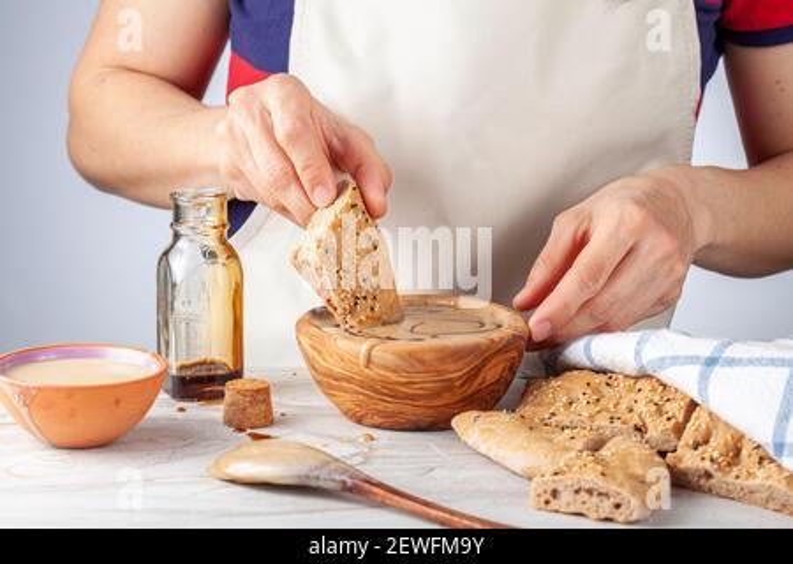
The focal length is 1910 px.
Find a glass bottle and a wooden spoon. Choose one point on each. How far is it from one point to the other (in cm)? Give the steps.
Glass bottle: at (200, 298), depth ≈ 121.5 cm
Wooden spoon: at (326, 478), depth ≈ 103.9 cm
Difference across the image ≈ 13.0 cm
Depth difference = 121.5 − 103.9 = 17.6 cm
Straight-line distance = √(difference across the image² + depth difference²) = √(13.0² + 17.6²) = 21.9 cm
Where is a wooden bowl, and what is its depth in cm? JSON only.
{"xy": [416, 362], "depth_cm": 111.2}
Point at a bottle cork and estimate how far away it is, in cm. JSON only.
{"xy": [247, 404], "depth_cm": 115.3}
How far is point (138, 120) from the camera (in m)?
1.395
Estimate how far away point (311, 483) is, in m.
1.042
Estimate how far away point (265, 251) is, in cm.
140.1
